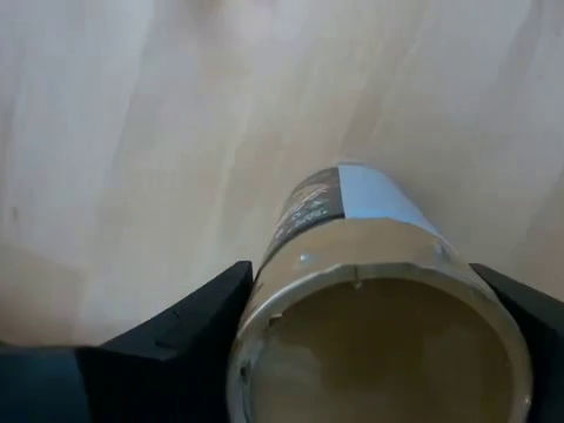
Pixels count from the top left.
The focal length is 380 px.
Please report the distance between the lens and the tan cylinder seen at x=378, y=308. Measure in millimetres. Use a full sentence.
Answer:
In this image, the depth of the tan cylinder seen at x=378, y=308 is roughly 66 mm.
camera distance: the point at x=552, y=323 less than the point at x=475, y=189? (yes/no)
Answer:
Yes.
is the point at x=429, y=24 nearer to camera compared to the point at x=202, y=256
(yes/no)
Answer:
Yes.
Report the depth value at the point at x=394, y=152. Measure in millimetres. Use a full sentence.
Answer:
Along the camera's viewing axis, the point at x=394, y=152 is 164 mm out.
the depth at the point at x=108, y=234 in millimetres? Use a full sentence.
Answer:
Measured from the camera, the point at x=108, y=234 is 188 mm away.
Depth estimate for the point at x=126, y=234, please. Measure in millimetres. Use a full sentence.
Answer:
The camera is separated from the point at x=126, y=234 by 188 mm.
